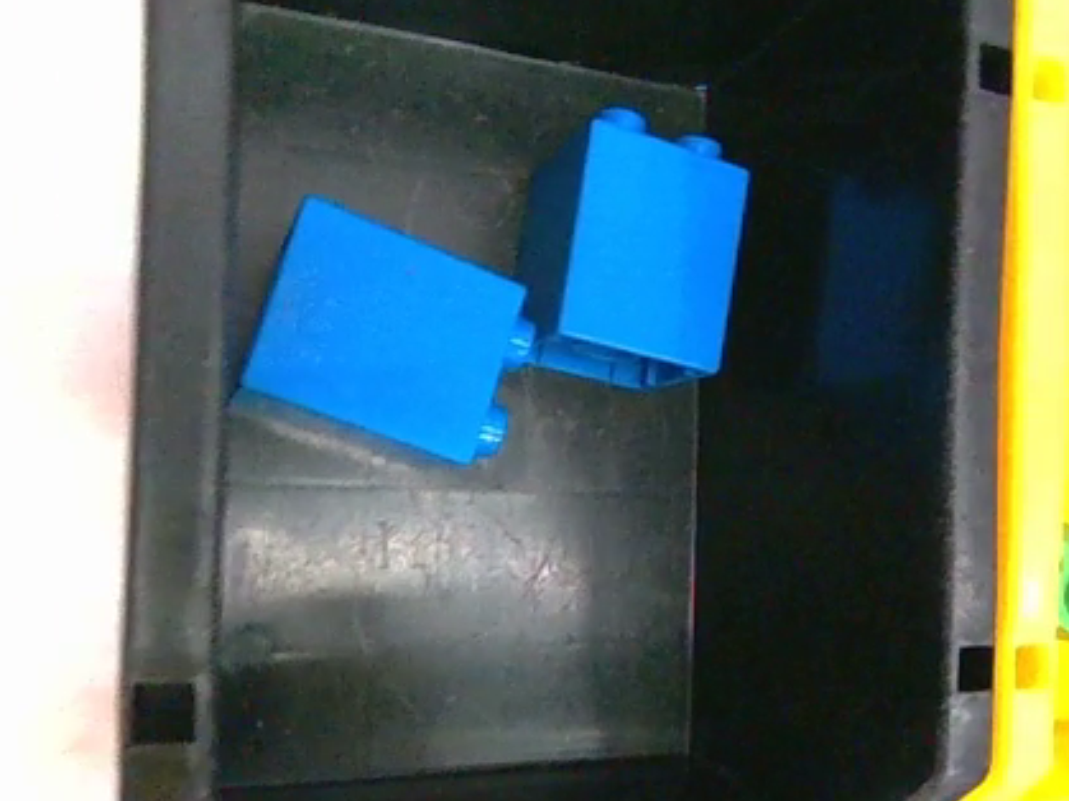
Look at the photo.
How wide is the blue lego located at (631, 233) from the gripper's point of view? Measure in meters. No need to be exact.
0.04 m
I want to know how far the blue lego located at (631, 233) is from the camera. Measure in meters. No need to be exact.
0.18 m
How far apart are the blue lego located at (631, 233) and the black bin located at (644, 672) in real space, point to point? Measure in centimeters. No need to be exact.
9 cm
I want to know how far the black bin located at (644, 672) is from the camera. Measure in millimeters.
214 mm
